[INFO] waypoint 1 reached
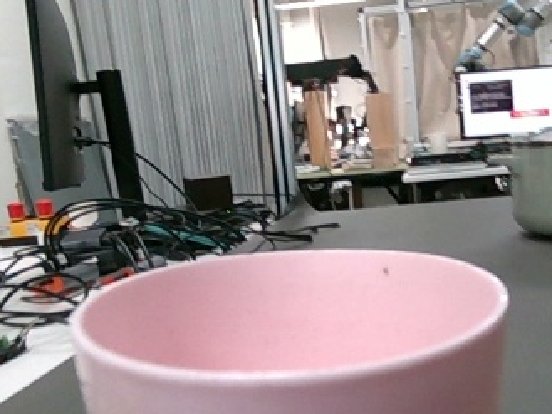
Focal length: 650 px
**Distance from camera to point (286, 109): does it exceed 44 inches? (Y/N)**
Y.

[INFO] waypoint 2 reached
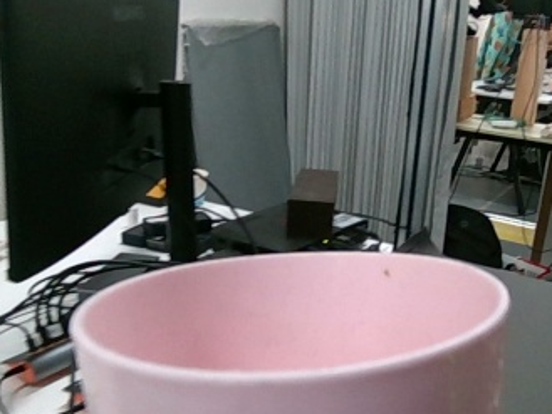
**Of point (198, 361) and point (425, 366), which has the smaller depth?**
Point (425, 366).

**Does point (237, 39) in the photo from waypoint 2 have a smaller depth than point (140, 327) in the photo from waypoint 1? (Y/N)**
N.

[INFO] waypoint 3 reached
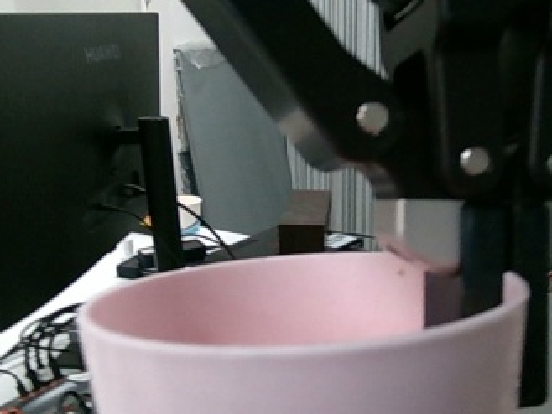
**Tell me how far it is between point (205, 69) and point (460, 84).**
About 86.3 inches.

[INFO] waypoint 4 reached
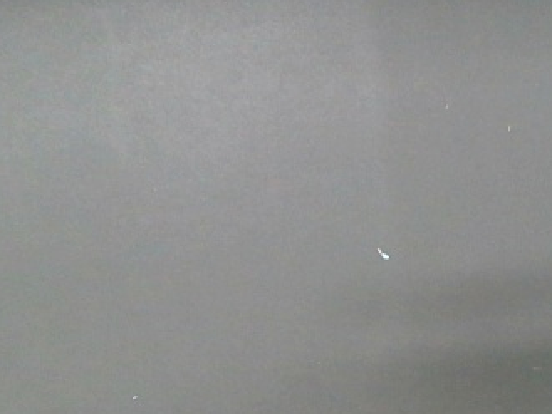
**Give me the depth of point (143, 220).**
About 21.8 inches.

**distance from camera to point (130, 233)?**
About 21.9 inches.

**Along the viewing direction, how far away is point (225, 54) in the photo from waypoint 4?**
About 21.0 inches.

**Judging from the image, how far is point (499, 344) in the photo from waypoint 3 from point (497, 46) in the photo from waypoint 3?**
About 2.2 inches.

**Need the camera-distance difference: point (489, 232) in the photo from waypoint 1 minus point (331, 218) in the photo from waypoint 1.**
About -14.3 inches.

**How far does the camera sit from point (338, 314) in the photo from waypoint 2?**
About 5.5 inches.

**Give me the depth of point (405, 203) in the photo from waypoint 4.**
About 20.8 inches.

